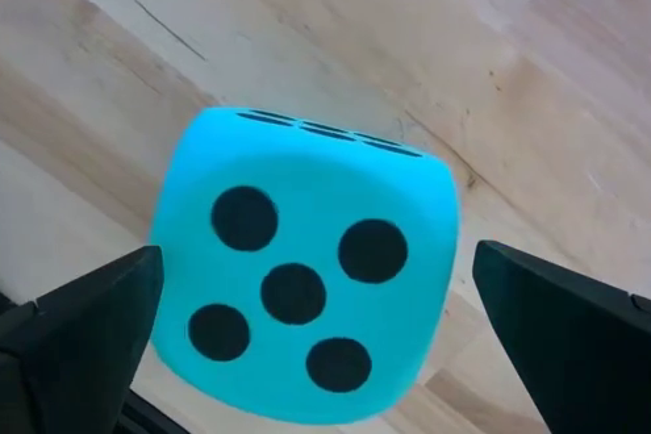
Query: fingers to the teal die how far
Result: Around 0.011 metres.
